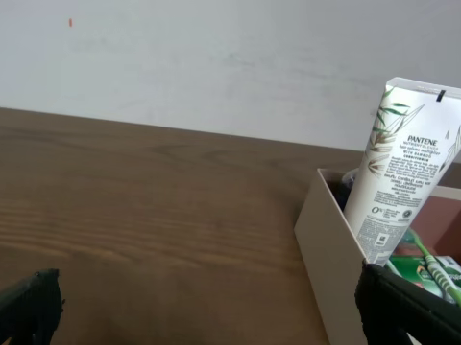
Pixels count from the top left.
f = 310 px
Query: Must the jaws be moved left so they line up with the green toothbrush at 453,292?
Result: No
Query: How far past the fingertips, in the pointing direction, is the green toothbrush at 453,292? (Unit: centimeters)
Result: Counting only the direction the gripper points, the green toothbrush at 453,292 is ahead of the jaw tips by 14.0 cm.
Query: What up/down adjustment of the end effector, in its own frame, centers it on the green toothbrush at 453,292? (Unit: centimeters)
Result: The up/down offset of the green toothbrush at 453,292 from the tool axis, in the gripper frame, is 15.6 cm down.
